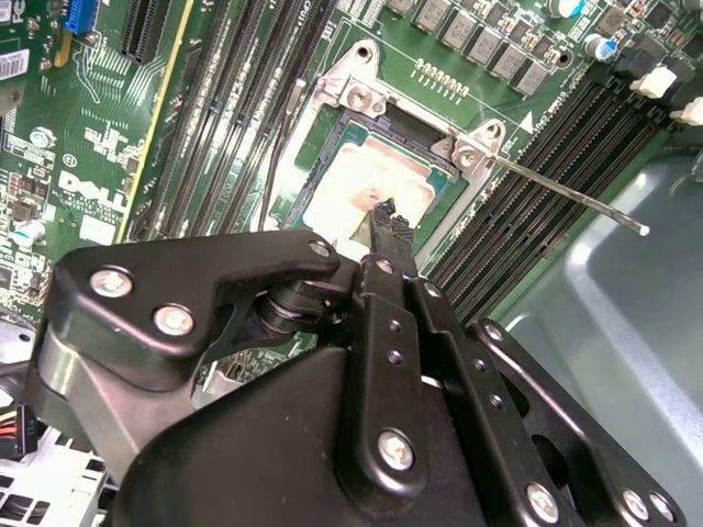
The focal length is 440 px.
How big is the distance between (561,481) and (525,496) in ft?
0.122

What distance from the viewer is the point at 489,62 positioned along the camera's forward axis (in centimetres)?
14.8

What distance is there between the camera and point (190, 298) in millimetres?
75

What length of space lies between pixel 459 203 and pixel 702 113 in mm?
84

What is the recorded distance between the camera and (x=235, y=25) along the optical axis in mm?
142

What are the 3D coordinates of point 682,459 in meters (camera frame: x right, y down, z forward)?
(0.095, 0.056, 0.122)

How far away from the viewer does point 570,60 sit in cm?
15.0

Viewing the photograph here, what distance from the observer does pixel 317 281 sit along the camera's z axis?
0.110 meters

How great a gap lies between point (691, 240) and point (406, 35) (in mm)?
121

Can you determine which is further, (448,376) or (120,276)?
(448,376)

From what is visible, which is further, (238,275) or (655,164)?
(655,164)

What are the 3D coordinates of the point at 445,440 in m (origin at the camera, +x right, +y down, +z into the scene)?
(0.017, 0.033, 0.079)

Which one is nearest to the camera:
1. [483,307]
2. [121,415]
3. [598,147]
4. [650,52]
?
[121,415]

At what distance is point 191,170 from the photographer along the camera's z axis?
0.551 ft

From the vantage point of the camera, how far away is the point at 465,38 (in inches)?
5.49

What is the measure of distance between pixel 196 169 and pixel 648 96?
6.35 inches

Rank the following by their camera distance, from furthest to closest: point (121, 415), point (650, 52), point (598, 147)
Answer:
point (598, 147) > point (650, 52) > point (121, 415)

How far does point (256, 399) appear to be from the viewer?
0.068 m

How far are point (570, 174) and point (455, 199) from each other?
4.6 centimetres

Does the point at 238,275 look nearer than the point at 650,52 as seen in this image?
Yes

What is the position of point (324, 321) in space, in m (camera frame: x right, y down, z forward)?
(-0.007, 0.016, 0.114)

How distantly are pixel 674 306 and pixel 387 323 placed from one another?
4.48 inches

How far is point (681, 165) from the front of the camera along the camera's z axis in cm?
16.4
